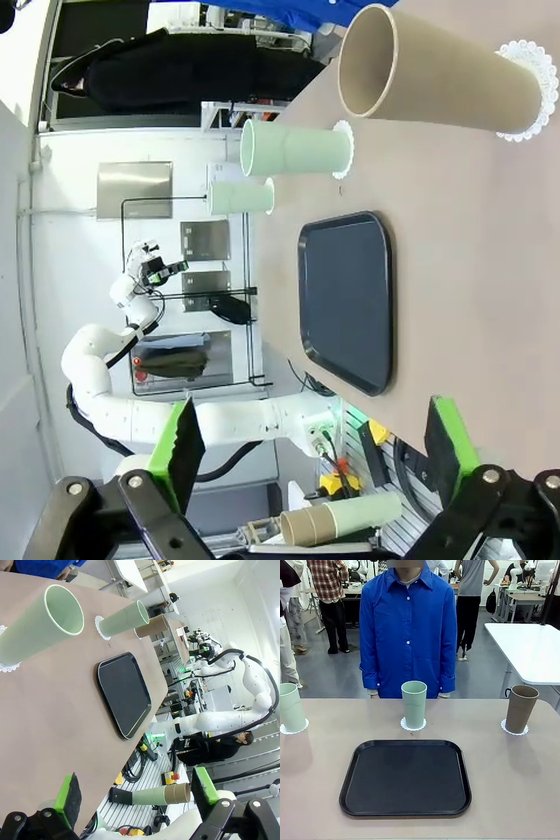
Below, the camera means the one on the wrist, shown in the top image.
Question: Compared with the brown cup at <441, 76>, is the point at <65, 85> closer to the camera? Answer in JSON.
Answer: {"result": false}

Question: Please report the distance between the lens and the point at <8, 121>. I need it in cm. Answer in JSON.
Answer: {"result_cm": 309}

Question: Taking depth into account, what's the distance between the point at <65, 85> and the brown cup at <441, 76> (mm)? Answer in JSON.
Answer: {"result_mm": 2648}

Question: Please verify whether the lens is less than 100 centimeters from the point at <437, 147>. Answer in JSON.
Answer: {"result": true}

